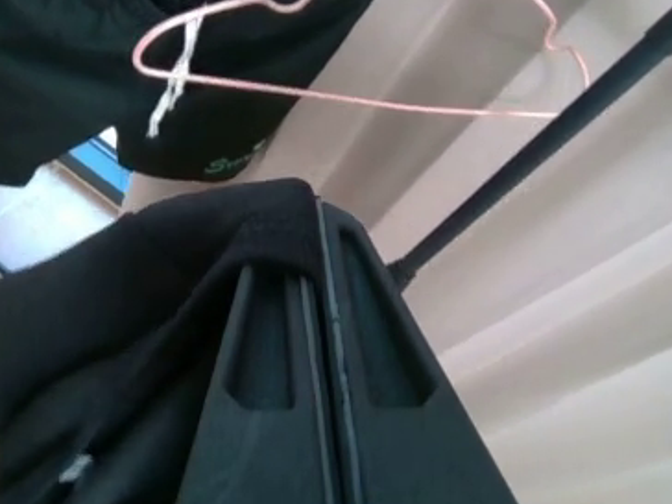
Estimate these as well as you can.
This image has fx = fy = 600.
Find the depth of point [516, 231]. Answer in cm.
86.3
I'd like to know which is nearer the camera: point [636, 183] or point [396, 156].
point [636, 183]
Is it the case that point [261, 161] is closer to the camera than point [661, 23]?
No.
